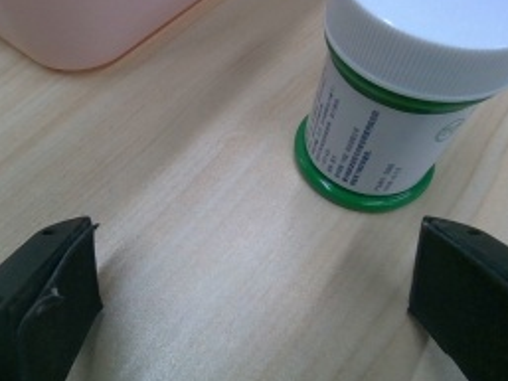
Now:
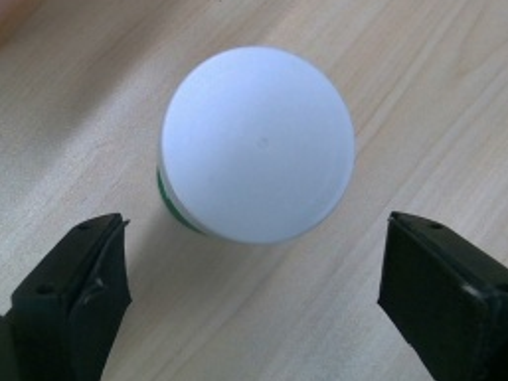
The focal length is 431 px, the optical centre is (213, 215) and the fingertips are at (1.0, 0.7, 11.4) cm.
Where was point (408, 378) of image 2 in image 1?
out of view
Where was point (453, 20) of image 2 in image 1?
out of view
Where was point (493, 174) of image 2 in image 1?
out of view
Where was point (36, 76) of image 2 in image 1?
[168, 83]
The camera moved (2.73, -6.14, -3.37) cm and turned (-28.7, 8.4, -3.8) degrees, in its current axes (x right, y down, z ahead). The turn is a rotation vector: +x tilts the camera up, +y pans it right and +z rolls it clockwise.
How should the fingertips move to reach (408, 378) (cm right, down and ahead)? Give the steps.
In image 1: out of view, so can't triangulate
Depth by eye ≈ 15.1 cm
Right of the camera = (x − centre x) × depth / focal length = (408 − 213) × 15.1 / 431 = 6.8 cm
Down from the camera = (y − centre y) × depth / focal length = (378 − 215) × 15.1 / 431 = 5.7 cm
Offset = (right, down, depth) − fingertips = (6.8, 5.7, 15.1) − (1.0, 0.7, 11.4) = (5.8, 5.0, 3.7) cm
Between the fingers? no
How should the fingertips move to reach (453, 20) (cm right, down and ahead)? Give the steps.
In image 1: out of view, so can't triangulate
Depth by eye ≈ 15.7 cm
Right of the camera = (x − centre x) × depth / focal length = (453 − 213) × 15.7 / 431 = 8.7 cm
Down from the camera = (y − centre y) × depth / focal length = (20 − 215) × 15.7 / 431 = -7.1 cm
Offset = (right, down, depth) − fingertips = (8.7, -7.1, 15.7) − (1.0, 0.7, 11.4) = (7.7, -7.8, 4.3) cm
Between the fingers? no
